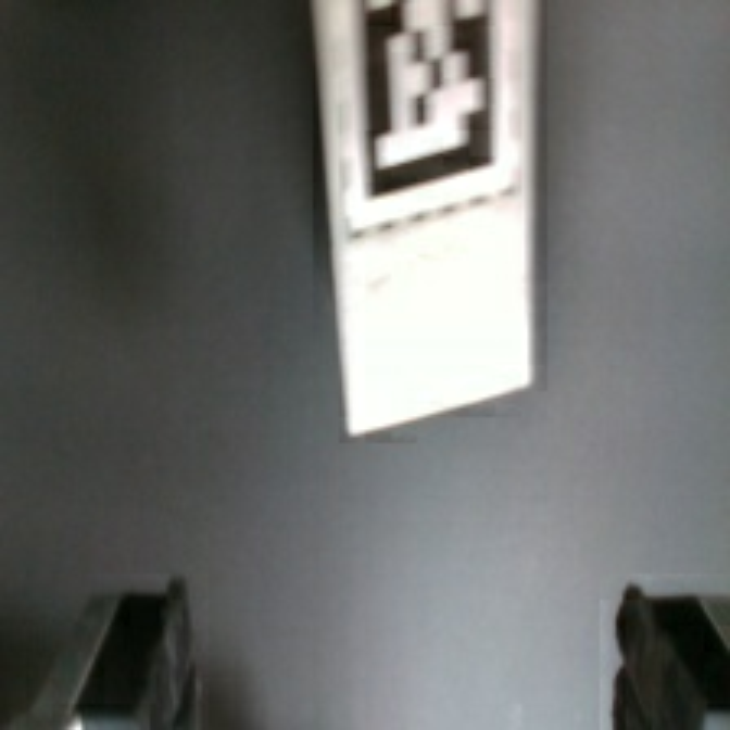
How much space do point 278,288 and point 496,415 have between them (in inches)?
2.06

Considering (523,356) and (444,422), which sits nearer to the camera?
(523,356)

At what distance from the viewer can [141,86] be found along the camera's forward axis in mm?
100

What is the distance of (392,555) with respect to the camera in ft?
0.406

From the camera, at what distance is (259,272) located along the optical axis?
4.27 inches

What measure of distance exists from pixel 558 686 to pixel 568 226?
68mm

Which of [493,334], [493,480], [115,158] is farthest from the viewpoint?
[493,480]

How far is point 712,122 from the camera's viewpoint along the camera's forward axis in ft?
0.362

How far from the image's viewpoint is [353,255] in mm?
78

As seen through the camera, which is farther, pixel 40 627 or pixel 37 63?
pixel 40 627

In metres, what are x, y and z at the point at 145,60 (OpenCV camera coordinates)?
(-0.043, -0.032, 0.099)

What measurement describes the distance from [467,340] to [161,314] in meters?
0.065

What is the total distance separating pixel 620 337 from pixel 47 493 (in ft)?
0.426

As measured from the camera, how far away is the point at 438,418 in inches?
4.65

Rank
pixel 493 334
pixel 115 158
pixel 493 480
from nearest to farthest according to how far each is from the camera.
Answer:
pixel 493 334 → pixel 115 158 → pixel 493 480

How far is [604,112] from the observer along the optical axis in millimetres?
108

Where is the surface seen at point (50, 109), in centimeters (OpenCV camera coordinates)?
(-6.2, -2.7, 9.9)

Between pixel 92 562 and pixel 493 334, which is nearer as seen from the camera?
pixel 493 334

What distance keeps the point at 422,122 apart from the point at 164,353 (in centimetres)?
6.5

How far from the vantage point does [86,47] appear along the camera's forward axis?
98mm

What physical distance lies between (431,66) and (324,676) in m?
0.090

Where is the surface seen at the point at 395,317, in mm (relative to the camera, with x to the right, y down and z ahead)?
(4, -4, 80)

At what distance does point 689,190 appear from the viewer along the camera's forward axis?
11.3 cm
